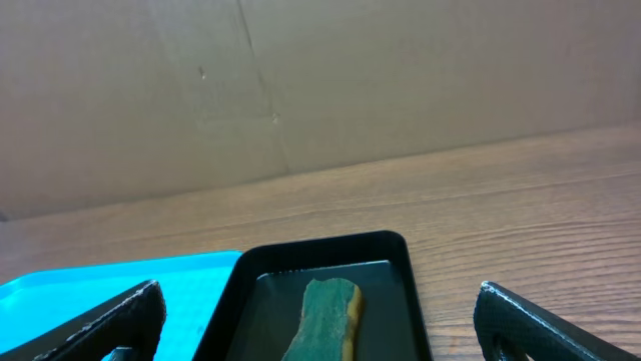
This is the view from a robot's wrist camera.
Is the surface at (624, 169) out past 200 millimeters from the camera? Return a boolean. True
Which is the far one, the surface at (213, 314) or the surface at (393, 95)? The surface at (393, 95)
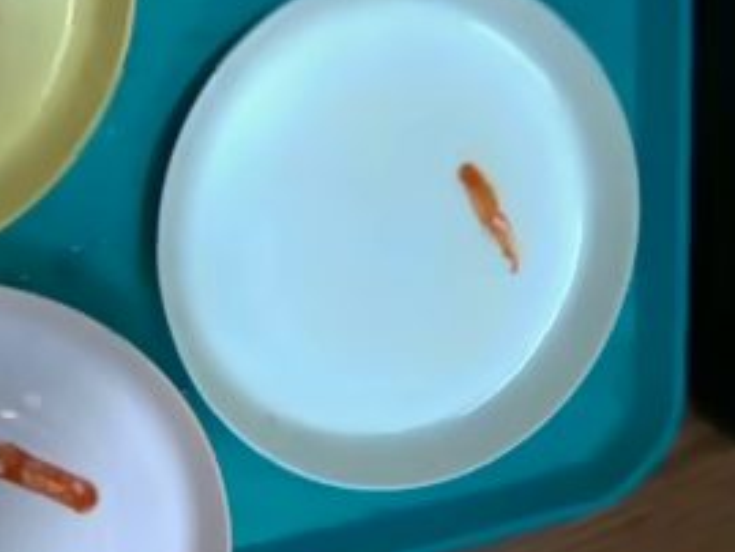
Is the surface at (323, 515) out past 200 millimeters from the camera? Return a boolean. True
Which is the far one, the surface at (4, 233) or the surface at (607, 359)? The surface at (607, 359)
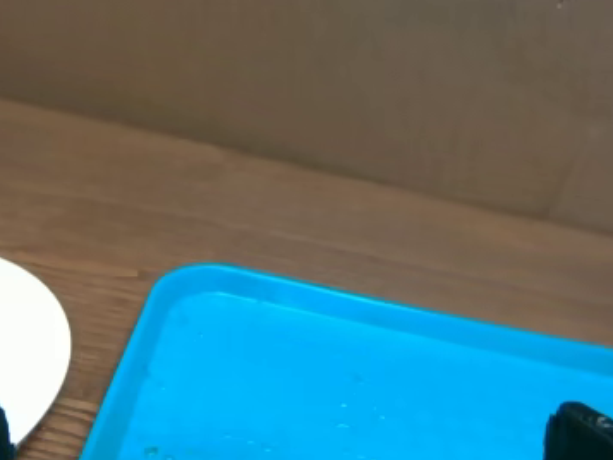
Is the surface at (267, 452) out past 100 millimeters from the camera? Return a boolean. True
Which is the far one, the surface at (442, 160) or the surface at (503, 268)? The surface at (442, 160)
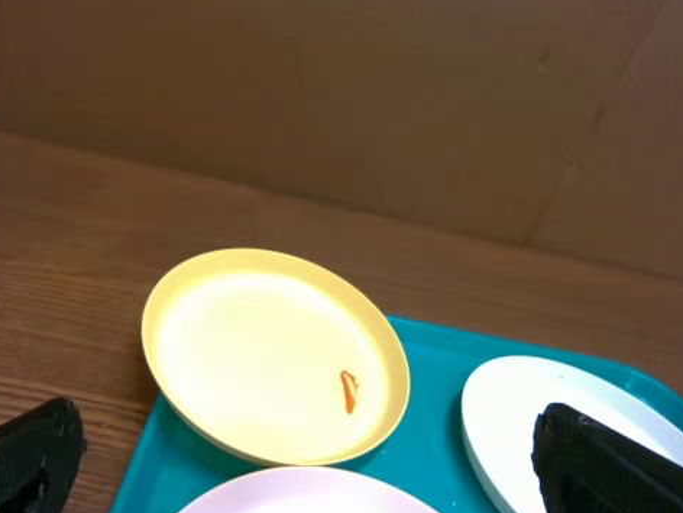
Is the surface at (362, 403) out past 200 millimeters from the camera? Return a boolean. True
Which is the far one, the surface at (2, 148) or the surface at (394, 406)? The surface at (2, 148)
